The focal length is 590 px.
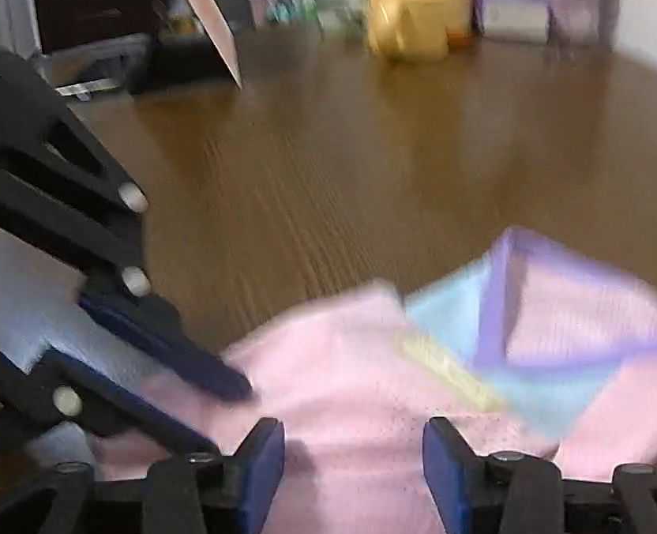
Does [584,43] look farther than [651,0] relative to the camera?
Yes

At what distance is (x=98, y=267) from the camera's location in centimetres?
17.8

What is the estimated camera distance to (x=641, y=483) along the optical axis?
3.10 inches

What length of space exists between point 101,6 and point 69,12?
0.828ft

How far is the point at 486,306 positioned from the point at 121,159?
0.327 metres

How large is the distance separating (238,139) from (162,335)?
31.7 centimetres

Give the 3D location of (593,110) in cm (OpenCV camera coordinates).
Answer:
(25.3, -15.3, 51.7)

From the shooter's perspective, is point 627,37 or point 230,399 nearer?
point 230,399

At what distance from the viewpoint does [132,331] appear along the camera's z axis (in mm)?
175

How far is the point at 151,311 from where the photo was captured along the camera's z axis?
0.598 feet

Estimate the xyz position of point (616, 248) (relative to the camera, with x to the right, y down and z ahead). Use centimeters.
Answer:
(16.8, -1.2, 31.8)

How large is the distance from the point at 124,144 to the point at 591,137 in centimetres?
40.0

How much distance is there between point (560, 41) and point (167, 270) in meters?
0.710

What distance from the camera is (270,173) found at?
1.362ft

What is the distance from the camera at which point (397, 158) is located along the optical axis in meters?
0.425

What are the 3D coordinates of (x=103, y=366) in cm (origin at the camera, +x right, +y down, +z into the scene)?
(-10.3, 4.5, 25.4)

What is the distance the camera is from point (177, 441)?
0.169 m

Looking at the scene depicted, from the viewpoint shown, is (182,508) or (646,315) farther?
(646,315)

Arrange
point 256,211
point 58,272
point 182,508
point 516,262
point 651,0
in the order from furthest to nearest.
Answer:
1. point 651,0
2. point 256,211
3. point 58,272
4. point 516,262
5. point 182,508

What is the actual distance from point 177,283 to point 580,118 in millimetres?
393

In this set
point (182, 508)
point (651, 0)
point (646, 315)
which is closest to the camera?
point (182, 508)

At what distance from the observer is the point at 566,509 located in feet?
0.271

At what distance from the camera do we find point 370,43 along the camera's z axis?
659mm
